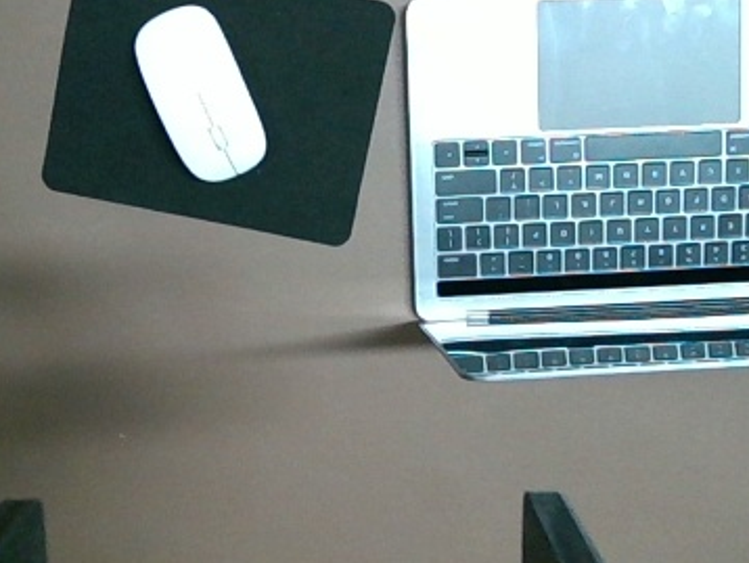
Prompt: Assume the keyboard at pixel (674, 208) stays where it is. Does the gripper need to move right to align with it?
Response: Yep

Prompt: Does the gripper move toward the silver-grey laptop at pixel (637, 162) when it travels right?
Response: Yep

